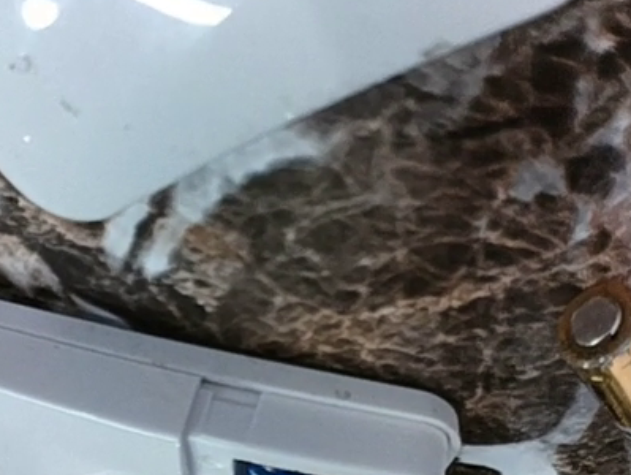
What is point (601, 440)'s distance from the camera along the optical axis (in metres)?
0.072

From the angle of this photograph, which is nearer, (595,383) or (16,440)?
(595,383)

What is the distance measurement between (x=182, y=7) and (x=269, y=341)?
0.047m

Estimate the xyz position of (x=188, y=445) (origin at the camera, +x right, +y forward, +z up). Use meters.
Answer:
(-0.016, 0.062, -0.026)

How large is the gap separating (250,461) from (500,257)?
0.039 m

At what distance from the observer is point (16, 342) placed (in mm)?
65

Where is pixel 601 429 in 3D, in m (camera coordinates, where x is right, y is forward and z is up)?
(0.044, 0.071, -0.028)

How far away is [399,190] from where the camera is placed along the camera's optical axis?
0.051 meters

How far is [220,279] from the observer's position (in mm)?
63

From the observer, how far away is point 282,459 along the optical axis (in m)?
0.062

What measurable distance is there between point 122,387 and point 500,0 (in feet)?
0.193

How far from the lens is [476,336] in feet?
0.204

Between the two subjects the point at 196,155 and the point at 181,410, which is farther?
the point at 181,410

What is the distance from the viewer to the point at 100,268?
66 millimetres

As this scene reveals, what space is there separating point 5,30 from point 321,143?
2.9 centimetres

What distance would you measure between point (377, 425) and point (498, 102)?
1.63 inches

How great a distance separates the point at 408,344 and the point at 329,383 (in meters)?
0.011

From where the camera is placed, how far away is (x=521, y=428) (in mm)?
73

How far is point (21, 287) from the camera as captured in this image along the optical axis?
0.236 ft

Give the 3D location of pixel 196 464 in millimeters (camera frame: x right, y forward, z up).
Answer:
(-16, 66, -30)
